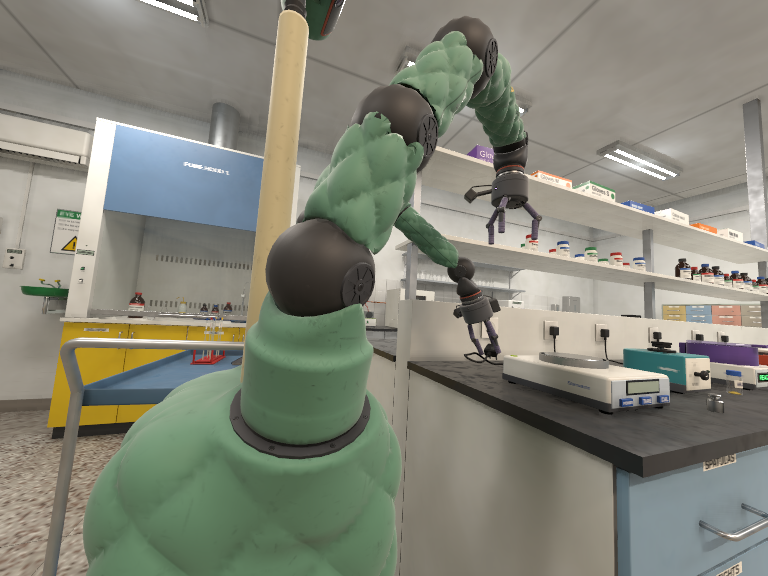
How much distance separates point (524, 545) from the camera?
509 mm

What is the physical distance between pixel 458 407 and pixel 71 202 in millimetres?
3817

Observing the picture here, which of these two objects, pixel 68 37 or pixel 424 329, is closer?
pixel 424 329

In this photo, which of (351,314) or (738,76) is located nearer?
(351,314)

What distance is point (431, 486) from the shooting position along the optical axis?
0.798 meters

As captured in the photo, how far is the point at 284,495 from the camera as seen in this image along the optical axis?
0.877ft

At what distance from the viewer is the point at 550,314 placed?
1.260 m

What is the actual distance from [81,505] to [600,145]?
497.8cm

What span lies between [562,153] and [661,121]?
818mm

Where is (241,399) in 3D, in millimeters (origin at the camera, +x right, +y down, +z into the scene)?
(-156, 122, 304)

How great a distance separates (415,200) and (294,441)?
972 mm

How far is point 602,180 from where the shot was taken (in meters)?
3.795

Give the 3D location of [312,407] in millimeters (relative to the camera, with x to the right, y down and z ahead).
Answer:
(-70, 117, 273)

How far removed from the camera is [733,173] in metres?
3.447

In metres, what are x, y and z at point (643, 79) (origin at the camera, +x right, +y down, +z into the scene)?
(2.071, -1.664, 2.220)

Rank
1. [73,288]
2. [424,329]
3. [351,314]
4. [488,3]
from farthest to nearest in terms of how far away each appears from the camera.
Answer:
[73,288]
[488,3]
[424,329]
[351,314]

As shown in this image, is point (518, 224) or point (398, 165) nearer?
point (398, 165)

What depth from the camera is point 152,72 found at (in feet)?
7.986

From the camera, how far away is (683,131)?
2.772 m

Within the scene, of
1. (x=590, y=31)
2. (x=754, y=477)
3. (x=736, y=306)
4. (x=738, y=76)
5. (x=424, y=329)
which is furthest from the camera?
(x=736, y=306)

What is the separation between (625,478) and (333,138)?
3584mm

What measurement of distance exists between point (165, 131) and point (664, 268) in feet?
22.694

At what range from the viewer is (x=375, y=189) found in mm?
284
